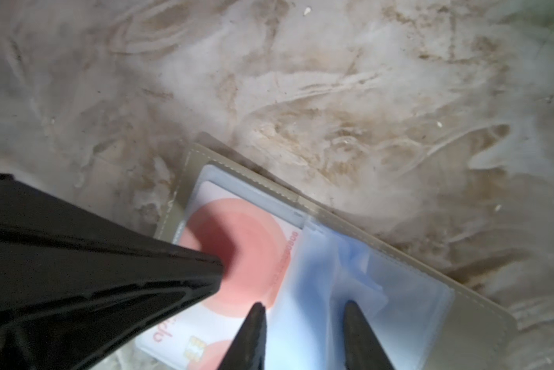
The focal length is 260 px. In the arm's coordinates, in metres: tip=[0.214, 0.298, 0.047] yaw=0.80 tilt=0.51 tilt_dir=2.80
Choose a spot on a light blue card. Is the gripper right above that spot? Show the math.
Light blue card: pixel (341, 271)
Spot straight below the gripper: (313, 289)
Error right in the image ≈ 0.012 m
Error up in the image ≈ 0.009 m
Image right, in the arm's axes = (cos(yaw), sin(yaw)) = (cos(0.80), sin(0.80)) = (0.697, 0.717)
Image up, in the arm's axes = (-sin(yaw), cos(yaw)) = (-0.717, 0.697)
Move = error right * image right + error up * image up = 0.012 * (0.697, 0.717) + 0.009 * (-0.717, 0.697) = (0.002, 0.015) m
Target = tip + move = (0.214, 0.298) + (0.002, 0.015) = (0.216, 0.313) m
Distance to move = sqrt(0.002^2 + 0.015^2) = 0.015 m
Lined up (within 0.02 m)? 0.015 < 0.02, so yes
